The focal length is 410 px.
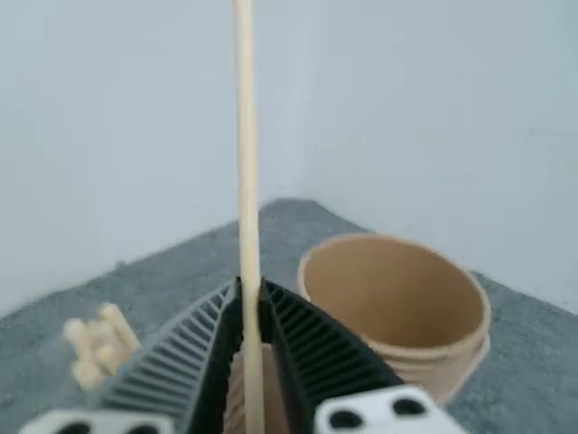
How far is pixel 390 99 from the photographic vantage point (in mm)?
568

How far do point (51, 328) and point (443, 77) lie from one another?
520 millimetres

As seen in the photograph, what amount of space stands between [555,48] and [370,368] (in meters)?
0.496

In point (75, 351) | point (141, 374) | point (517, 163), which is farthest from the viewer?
point (517, 163)

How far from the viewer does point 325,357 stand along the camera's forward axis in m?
0.094

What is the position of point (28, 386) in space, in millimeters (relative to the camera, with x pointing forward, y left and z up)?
(314, 199, -127)

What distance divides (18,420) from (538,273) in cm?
55.9

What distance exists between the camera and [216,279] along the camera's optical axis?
1.559 ft

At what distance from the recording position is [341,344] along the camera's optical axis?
3.80 inches

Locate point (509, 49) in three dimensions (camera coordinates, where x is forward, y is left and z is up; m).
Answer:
(0.467, -0.255, 0.197)

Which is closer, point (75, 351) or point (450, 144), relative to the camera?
point (75, 351)

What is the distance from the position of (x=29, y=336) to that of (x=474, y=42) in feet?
1.850

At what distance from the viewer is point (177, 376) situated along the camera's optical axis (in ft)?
0.282

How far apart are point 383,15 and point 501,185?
0.887ft

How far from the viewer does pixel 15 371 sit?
326 mm

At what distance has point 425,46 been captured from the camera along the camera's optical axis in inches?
20.55

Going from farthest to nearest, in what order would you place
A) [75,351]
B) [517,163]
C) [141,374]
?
[517,163]
[75,351]
[141,374]

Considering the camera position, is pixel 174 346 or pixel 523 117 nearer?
pixel 174 346

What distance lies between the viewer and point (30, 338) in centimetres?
35.8

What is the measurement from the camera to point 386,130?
585 millimetres

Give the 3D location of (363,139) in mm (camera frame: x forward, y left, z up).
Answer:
(610, -116, 123)

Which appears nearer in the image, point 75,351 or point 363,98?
point 75,351

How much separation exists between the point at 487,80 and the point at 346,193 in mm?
250
